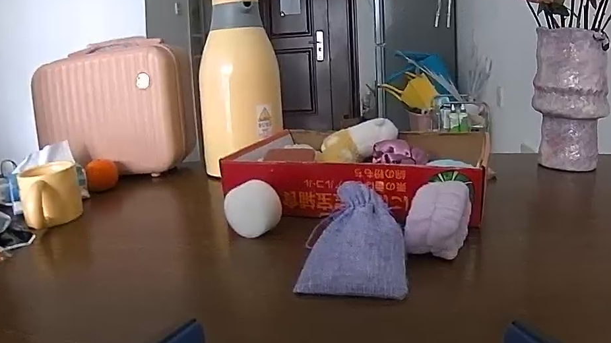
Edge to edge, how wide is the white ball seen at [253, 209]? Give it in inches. The white ball seen at [253, 209] measures 2.6 inches across.
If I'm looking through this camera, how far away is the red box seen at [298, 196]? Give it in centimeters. The red box seen at [298, 196] sits 59.4 centimeters from the camera.
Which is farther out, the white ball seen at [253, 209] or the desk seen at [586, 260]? Of the two, the white ball seen at [253, 209] and the desk seen at [586, 260], the farther is the white ball.
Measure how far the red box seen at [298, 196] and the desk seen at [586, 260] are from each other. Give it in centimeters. The segment joining the red box seen at [298, 196] and the desk seen at [586, 260] has a length of 33.9 centimeters.
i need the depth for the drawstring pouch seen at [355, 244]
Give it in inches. The drawstring pouch seen at [355, 244] has a depth from the camera of 16.8 inches.
